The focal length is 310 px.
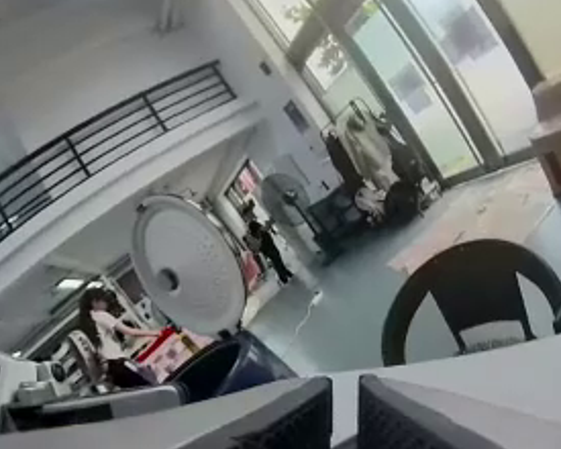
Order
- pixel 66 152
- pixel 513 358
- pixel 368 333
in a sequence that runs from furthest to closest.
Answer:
pixel 66 152, pixel 368 333, pixel 513 358

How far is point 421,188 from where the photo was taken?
11.261 ft

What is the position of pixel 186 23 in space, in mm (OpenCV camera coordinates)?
(-1895, -3748, 5328)

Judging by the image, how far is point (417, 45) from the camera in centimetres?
278.3

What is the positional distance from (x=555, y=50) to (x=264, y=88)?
396.6 centimetres

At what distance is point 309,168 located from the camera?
16.479 feet

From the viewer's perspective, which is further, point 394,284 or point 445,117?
point 445,117

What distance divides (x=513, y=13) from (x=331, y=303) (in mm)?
3250

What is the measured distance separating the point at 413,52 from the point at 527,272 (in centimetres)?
309.0

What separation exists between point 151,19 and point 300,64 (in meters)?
3.02

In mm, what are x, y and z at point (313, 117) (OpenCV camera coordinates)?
(435, -1533, 4287)

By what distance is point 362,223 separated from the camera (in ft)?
14.61

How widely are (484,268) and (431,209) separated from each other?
2.78m

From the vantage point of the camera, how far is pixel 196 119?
4.73m

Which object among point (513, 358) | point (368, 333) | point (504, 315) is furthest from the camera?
point (368, 333)

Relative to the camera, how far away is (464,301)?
2.721ft

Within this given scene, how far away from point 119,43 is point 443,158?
547.7 cm

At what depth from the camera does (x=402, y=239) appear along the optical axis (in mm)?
3142

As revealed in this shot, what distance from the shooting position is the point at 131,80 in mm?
4779

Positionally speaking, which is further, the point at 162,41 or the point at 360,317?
the point at 162,41

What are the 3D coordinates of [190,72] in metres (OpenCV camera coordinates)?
(-1.619, -2.603, 5.123)

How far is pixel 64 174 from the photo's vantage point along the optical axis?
4171 mm

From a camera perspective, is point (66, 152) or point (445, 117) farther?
point (66, 152)
